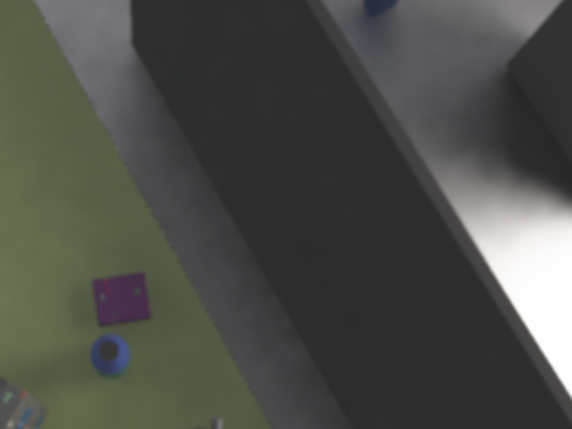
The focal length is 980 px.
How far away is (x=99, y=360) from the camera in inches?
55.20

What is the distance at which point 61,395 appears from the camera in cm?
148.2

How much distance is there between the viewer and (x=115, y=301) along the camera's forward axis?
59.28 inches

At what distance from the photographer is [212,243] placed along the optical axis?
2474mm

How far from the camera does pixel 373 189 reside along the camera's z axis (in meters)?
1.51
